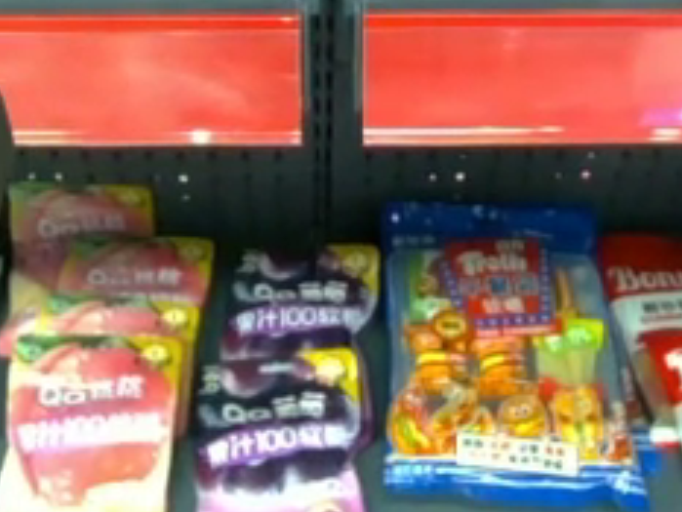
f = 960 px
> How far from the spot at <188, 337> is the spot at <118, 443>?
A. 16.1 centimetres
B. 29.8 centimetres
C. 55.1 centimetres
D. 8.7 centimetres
D
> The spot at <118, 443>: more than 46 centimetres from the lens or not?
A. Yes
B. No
A
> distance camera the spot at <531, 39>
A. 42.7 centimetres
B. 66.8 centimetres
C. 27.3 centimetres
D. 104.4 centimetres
C
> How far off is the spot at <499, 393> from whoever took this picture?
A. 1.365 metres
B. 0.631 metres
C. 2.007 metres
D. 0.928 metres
B
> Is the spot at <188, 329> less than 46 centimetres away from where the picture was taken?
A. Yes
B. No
B
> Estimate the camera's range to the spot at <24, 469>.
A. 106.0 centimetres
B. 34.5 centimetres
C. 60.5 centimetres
C
